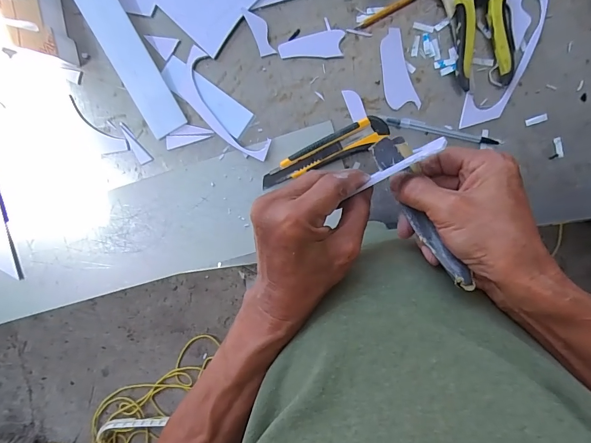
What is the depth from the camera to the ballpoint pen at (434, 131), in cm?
44.6
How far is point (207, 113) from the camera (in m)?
0.466
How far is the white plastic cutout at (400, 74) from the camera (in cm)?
44.5
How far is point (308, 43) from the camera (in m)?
0.449
